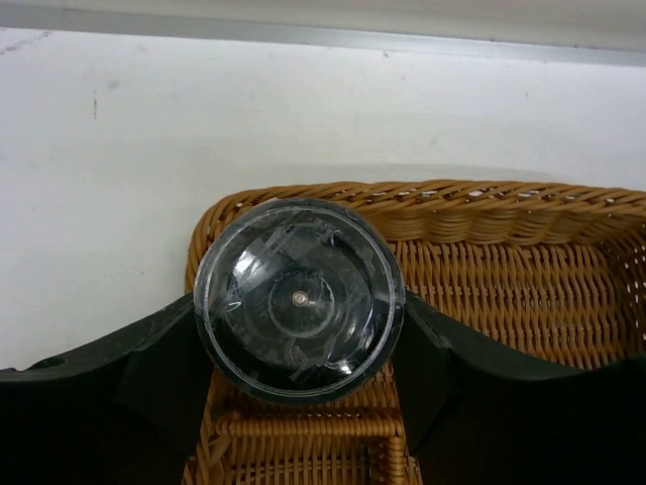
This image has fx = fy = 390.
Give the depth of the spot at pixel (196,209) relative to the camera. Around 27.7 cm.
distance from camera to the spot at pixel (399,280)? Around 11.6 cm.
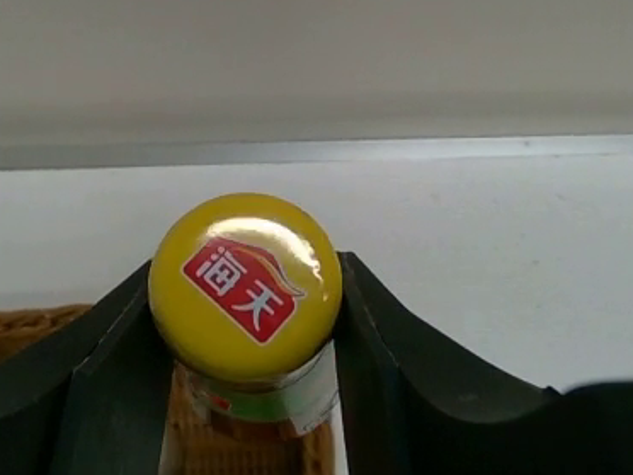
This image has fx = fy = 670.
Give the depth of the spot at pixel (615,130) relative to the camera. Around 53.7 cm.
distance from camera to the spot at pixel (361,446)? Around 10.1 cm.
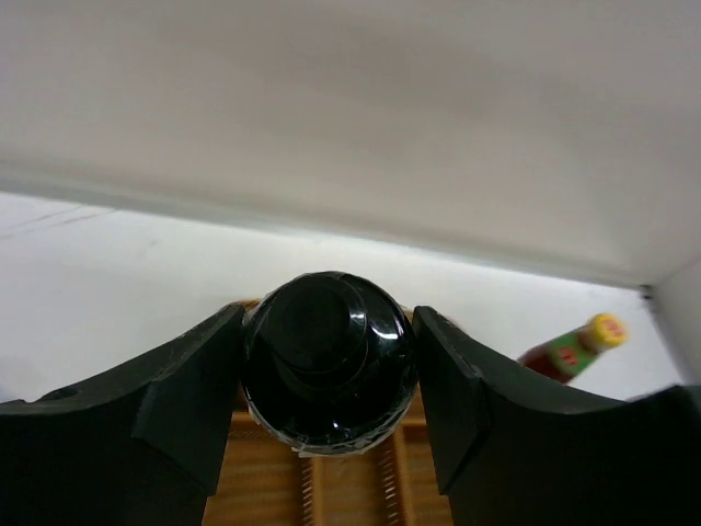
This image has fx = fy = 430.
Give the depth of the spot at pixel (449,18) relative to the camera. Around 40.1 cm.
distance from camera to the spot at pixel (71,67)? Around 44.3 cm.
